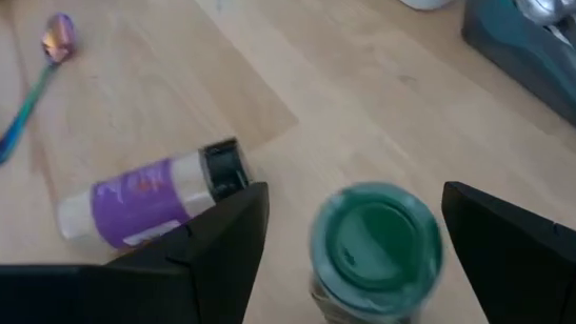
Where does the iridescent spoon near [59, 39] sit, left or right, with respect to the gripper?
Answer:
left
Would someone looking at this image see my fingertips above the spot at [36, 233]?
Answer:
yes
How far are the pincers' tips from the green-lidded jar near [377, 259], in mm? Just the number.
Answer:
21
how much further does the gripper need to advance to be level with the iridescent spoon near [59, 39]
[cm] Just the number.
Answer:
26.6
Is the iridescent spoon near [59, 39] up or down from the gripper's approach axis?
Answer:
up
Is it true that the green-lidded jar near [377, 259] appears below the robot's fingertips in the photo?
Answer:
yes
